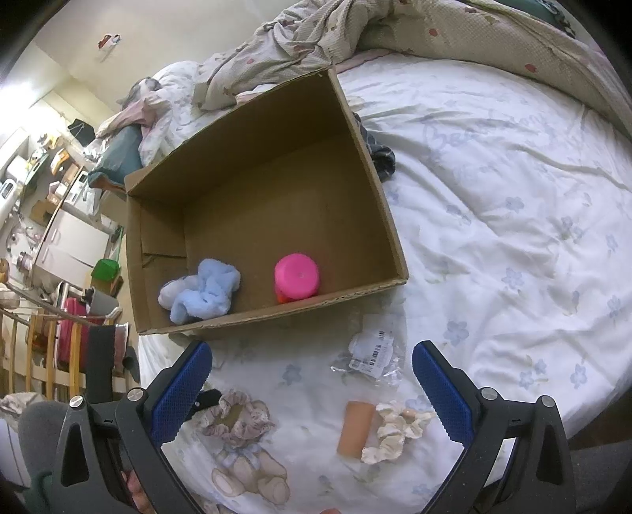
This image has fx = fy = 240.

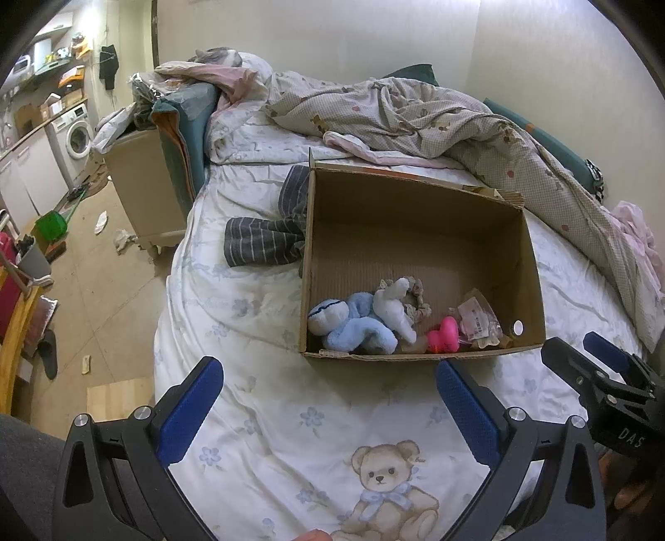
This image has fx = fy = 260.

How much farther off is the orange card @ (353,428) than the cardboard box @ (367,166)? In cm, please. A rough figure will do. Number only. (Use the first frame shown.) 3
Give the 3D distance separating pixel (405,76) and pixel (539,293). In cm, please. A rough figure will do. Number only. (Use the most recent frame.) 142
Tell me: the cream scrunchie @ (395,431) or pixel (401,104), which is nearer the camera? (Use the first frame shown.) cream scrunchie @ (395,431)
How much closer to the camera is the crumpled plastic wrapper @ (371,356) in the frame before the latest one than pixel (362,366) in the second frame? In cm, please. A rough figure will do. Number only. 8
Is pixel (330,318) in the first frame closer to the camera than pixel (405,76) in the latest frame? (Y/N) Y.
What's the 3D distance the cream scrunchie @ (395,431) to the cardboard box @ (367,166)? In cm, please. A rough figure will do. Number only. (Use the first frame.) 18
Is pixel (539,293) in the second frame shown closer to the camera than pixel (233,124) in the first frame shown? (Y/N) N.
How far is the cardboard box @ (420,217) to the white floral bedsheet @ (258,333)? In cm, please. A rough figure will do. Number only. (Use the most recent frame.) 25
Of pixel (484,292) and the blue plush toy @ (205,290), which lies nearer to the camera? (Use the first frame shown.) pixel (484,292)
